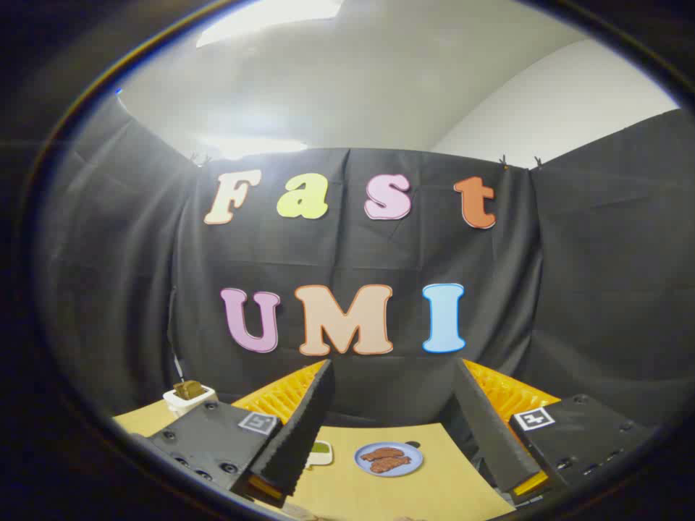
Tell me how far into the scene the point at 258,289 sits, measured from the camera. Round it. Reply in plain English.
94 cm, roughly.
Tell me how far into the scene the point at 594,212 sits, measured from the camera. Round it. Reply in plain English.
45 cm, roughly.
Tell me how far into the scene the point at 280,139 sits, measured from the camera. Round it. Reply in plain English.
116 cm, roughly.
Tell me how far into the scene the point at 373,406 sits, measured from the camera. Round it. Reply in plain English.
76 cm, roughly.
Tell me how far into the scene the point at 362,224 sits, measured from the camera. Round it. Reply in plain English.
91 cm, roughly.
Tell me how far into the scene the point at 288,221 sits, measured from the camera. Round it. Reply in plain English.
97 cm, roughly.
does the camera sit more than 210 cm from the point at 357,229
no
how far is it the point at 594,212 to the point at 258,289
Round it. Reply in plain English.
Straight line: 133 cm.
